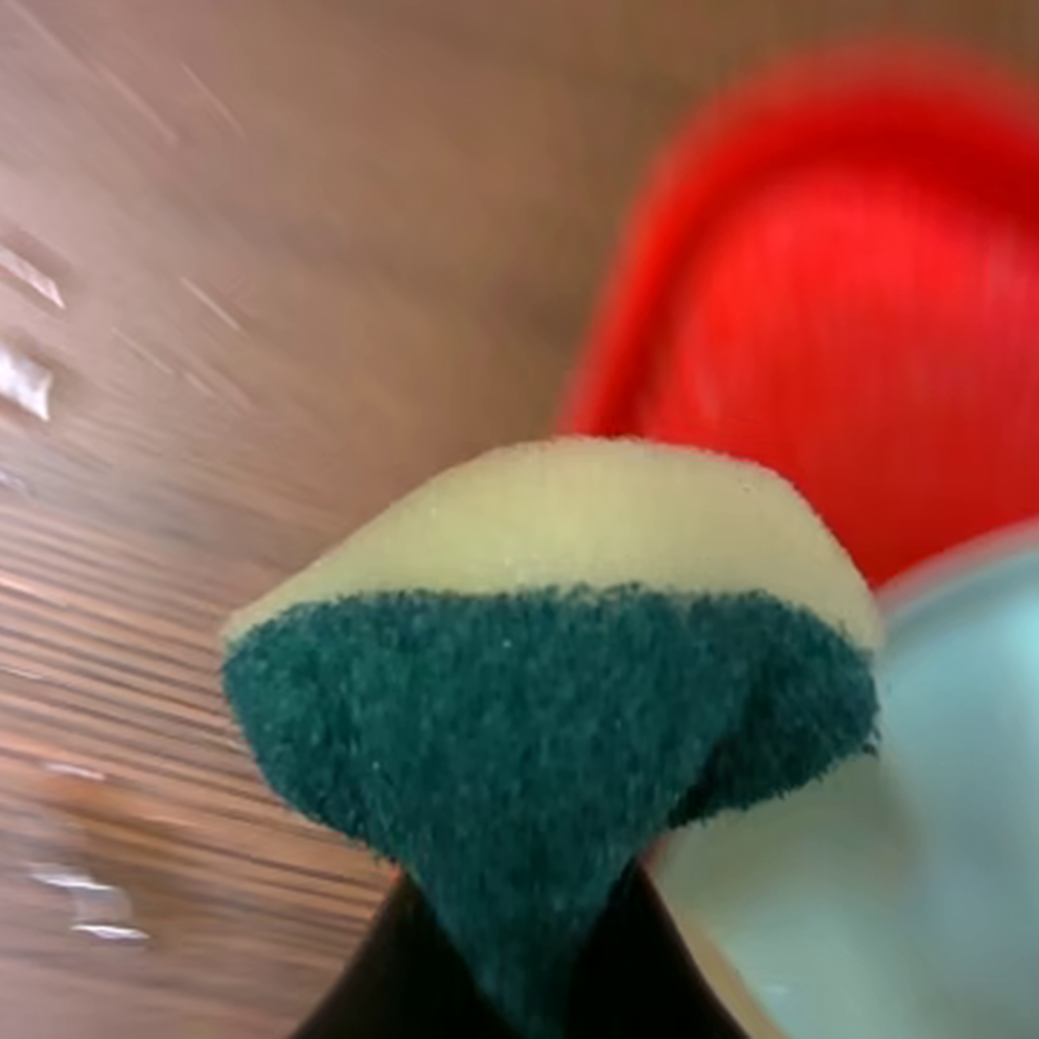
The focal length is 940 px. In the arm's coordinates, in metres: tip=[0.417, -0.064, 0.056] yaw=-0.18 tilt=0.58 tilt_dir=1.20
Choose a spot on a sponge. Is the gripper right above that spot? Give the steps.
Sponge: at (558, 679)
Spot straight below the gripper: (521, 854)
Error right in the image ≈ -0.002 m
Error up in the image ≈ 0.020 m
Image right, in the arm's axes = (cos(yaw), sin(yaw)) = (cos(-0.18), sin(-0.18)) = (0.984, -0.179)
Image up, in the arm's axes = (-sin(yaw), cos(yaw)) = (0.179, 0.984)
Move = error right * image right + error up * image up = -0.002 * (0.984, -0.179) + 0.020 * (0.179, 0.984) = (0.002, 0.020) m
Goal = tip + move = (0.417, -0.064) + (0.002, 0.020) = (0.419, -0.044) m
Length of the move = sqrt(0.002^2 + 0.020^2) = 0.02010 m
Lined up (within 0.02 m)? 0.02010 >= 0.02, so no
